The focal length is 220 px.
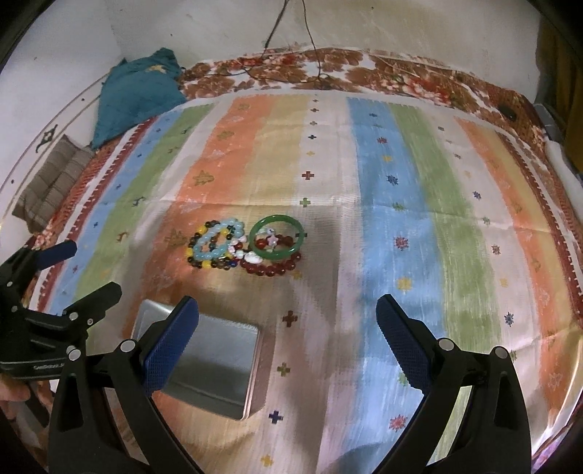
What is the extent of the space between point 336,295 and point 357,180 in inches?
7.57

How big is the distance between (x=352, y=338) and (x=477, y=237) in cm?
26.5

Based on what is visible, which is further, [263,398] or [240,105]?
[240,105]

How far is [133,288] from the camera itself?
274 mm

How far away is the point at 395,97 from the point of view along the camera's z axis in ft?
1.70

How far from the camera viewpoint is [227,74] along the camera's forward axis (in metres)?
0.66

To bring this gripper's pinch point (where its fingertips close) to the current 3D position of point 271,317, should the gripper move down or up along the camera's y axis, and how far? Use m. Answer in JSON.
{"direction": "down", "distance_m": 0.056}

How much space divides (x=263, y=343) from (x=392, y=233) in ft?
0.72

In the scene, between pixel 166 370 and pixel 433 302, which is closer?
pixel 166 370

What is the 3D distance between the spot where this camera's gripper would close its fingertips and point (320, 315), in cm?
12.9

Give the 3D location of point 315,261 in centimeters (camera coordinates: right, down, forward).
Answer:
(3.0, 2.9, 28.1)

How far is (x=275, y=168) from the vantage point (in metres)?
0.38

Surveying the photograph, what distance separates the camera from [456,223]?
287mm

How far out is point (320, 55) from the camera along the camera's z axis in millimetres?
630

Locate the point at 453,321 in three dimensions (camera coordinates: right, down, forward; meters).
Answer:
(0.208, 0.106, 0.216)

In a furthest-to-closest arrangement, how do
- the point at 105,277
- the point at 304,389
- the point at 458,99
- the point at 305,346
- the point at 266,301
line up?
the point at 458,99 → the point at 105,277 → the point at 266,301 → the point at 305,346 → the point at 304,389

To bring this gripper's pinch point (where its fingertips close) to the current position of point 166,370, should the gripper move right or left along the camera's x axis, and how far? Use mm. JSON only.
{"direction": "left", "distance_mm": 51}

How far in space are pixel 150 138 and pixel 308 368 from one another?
690mm

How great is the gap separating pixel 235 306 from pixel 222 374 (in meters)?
0.09

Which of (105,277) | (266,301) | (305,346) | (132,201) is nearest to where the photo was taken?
(305,346)

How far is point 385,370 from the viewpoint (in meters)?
0.20

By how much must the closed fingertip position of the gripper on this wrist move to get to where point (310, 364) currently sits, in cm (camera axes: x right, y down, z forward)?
(1.9, 9.7, 8.3)

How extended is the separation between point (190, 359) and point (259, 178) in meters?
0.30

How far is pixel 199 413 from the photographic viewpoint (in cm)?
18.6

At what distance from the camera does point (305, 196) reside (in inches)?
13.31

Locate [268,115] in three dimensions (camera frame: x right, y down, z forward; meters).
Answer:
(-0.053, -0.295, 0.480)
